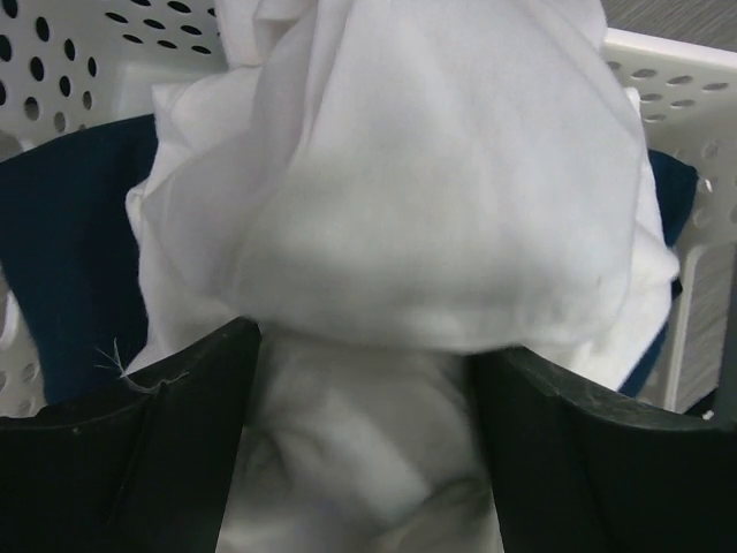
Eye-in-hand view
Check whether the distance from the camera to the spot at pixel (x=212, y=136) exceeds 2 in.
yes
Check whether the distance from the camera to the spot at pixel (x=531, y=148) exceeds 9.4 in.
no
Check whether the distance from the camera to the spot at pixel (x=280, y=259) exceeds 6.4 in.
no
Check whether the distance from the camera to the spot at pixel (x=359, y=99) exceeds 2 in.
yes
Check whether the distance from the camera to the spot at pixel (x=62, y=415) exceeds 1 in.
yes
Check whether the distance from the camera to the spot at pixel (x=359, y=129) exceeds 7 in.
no
